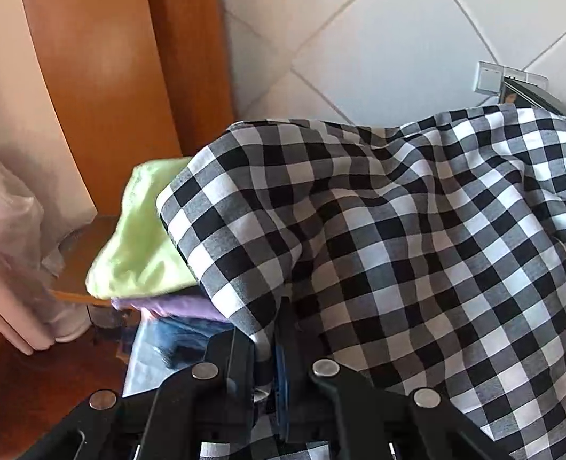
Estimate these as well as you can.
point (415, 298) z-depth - 125 mm.
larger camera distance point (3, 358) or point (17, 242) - Point (3, 358).
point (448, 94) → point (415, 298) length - 764 mm.
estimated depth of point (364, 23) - 598 mm.
